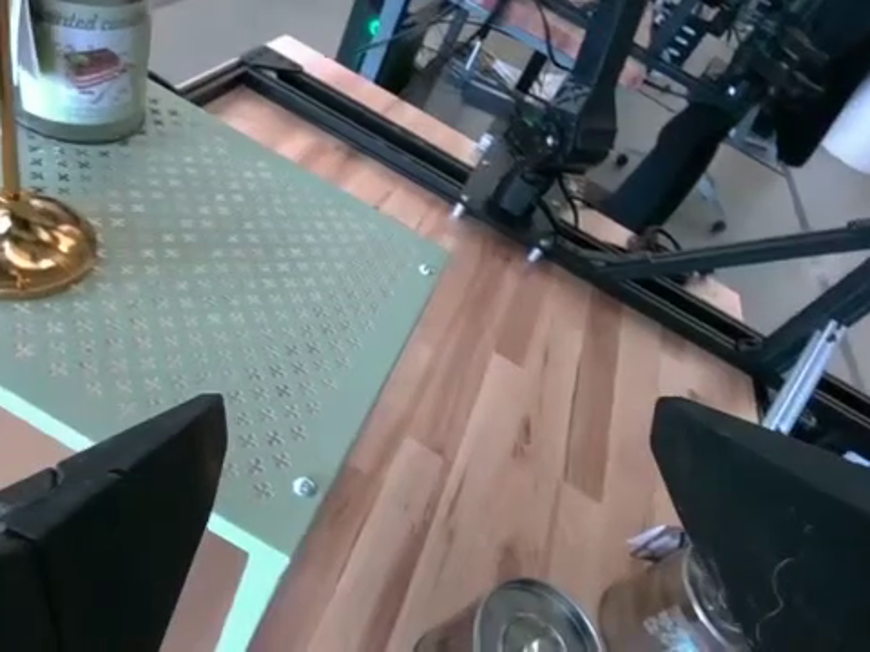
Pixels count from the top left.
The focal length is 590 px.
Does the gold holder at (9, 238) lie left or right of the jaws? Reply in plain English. Relative to the gripper, the gold holder at (9, 238) is on the left.
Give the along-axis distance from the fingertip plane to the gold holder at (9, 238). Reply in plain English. Projected onto the approach axis, the distance from the fingertips to the gold holder at (9, 238) comes to 0.155 m.
